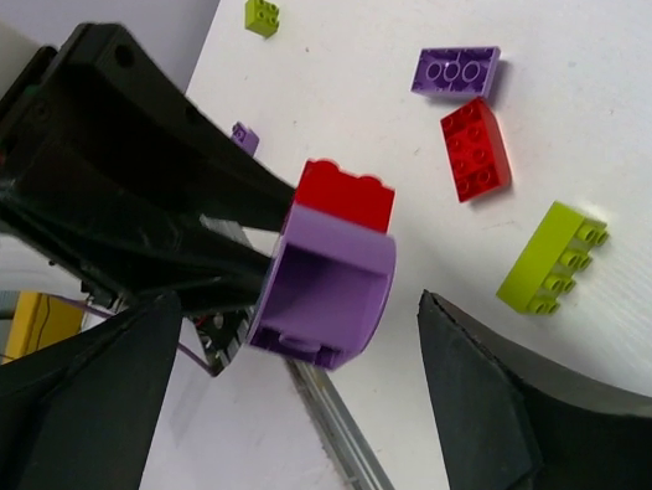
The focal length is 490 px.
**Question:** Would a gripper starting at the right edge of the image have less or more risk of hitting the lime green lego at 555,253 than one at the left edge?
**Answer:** more

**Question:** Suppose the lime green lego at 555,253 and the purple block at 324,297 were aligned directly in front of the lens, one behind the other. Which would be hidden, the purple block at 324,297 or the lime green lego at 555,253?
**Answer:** the lime green lego

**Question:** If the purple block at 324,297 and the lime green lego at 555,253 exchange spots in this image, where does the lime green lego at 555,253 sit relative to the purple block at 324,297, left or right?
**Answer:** left

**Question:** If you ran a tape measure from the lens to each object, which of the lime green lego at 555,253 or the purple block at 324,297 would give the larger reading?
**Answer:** the lime green lego

